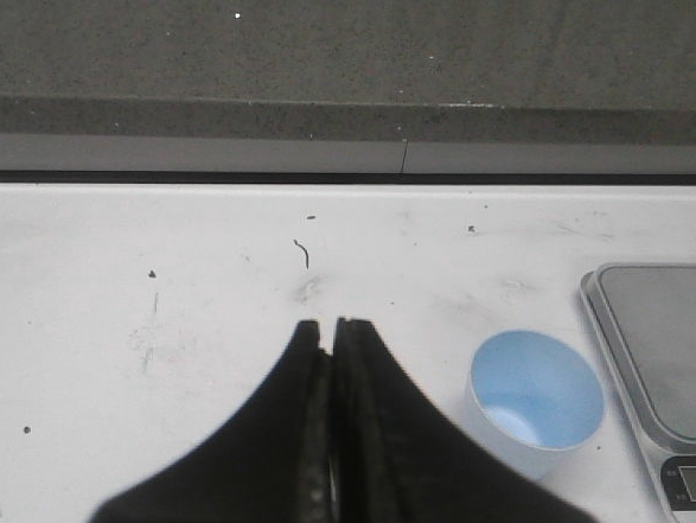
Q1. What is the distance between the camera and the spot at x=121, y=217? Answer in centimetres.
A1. 51.2 centimetres

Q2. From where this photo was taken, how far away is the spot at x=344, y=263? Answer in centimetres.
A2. 49.2 centimetres

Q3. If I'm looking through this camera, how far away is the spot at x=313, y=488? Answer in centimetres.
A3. 6.7 centimetres

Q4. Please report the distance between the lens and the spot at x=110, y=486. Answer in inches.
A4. 14.3 inches

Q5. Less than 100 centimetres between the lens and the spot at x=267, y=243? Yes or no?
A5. yes

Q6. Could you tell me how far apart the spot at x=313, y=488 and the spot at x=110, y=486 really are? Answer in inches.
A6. 13.6 inches

